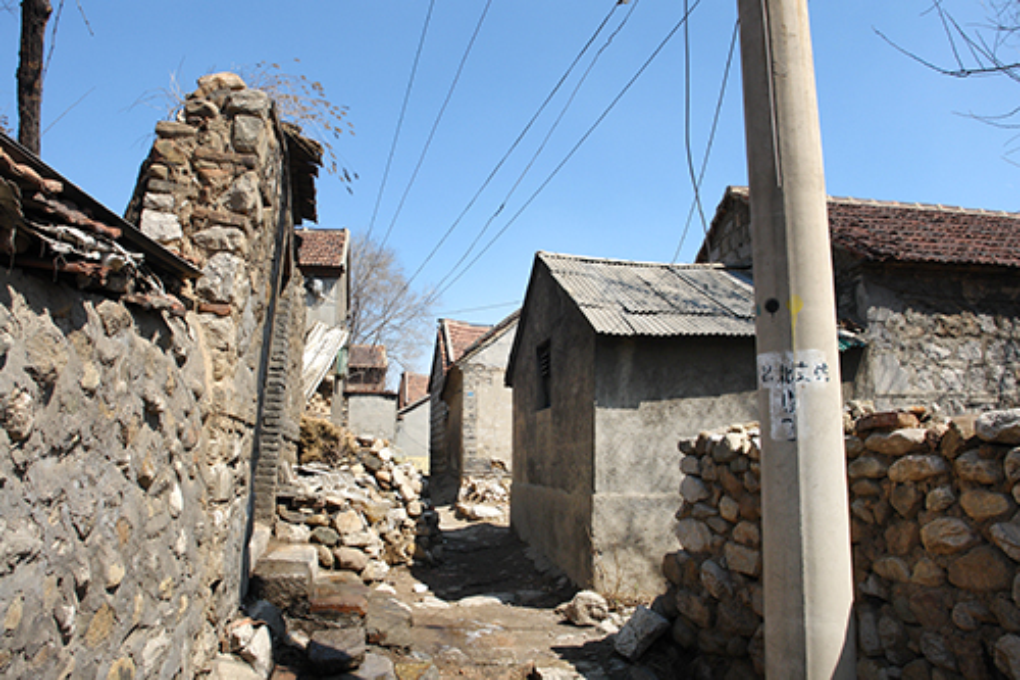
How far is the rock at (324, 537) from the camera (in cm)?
715.6
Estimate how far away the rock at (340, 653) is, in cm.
411.9
